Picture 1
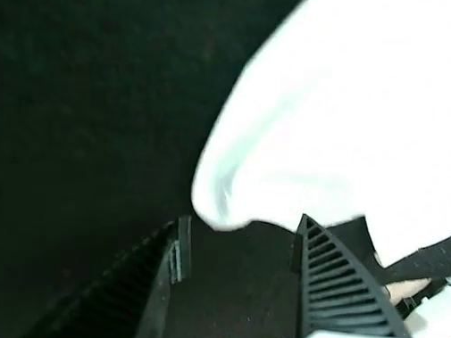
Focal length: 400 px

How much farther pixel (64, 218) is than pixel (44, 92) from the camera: 1 inch.
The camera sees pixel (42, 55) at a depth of 4 inches.
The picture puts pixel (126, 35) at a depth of 4 inches.
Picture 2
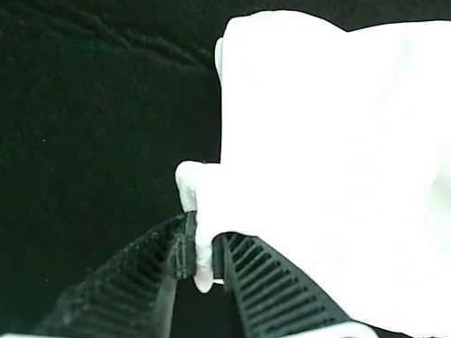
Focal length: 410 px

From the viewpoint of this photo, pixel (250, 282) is 4 inches away.
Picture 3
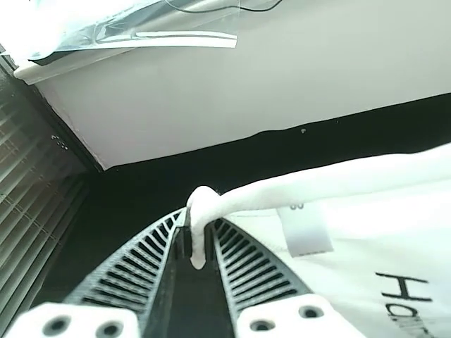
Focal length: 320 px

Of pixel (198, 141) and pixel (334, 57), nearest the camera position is pixel (334, 57).
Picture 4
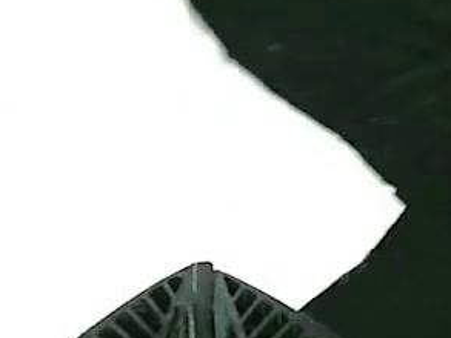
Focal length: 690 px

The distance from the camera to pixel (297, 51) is 7 inches.
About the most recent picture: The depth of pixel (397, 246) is 7 inches.
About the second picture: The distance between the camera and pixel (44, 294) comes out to 10 inches.
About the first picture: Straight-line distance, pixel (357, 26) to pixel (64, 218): 4 inches.
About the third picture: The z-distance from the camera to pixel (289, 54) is 24 inches.
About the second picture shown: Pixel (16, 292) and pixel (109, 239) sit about 3 inches from each other.
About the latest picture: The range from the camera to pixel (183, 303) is 5 inches.
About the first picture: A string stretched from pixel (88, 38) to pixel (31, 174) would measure 2 inches.
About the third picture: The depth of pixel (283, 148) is 27 inches.
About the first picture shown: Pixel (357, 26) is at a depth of 5 inches.
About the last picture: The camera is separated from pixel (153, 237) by 8 inches.
